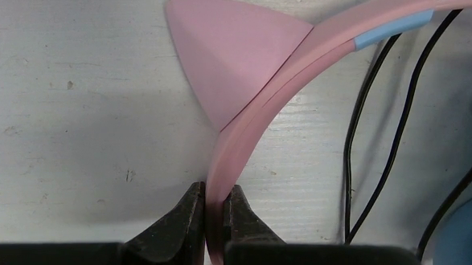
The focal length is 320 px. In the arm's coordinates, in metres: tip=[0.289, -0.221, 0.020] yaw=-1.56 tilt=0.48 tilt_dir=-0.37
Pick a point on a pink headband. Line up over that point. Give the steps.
Pink headband: pixel (260, 112)
Where the gripper would land: (218, 191)
Offset right in the picture ≈ 0.011 m
Offset up in the picture ≈ 0.047 m
Picture right, in the arm's axes = (cos(yaw), sin(yaw)) = (cos(-1.56), sin(-1.56)) = (0.011, -1.000)
Picture up, in the arm's axes = (-sin(yaw), cos(yaw)) = (1.000, 0.011)
Move = offset right * picture right + offset up * picture up = 0.011 * (0.011, -1.000) + 0.047 * (1.000, 0.011) = (0.047, -0.010) m
Target = tip + move = (0.289, -0.221) + (0.047, -0.010) = (0.336, -0.231) m
Distance to move = sqrt(0.047^2 + (-0.010)^2) = 0.048 m
Lined up before moving (within 0.02 m)? 0.048 >= 0.02, so no
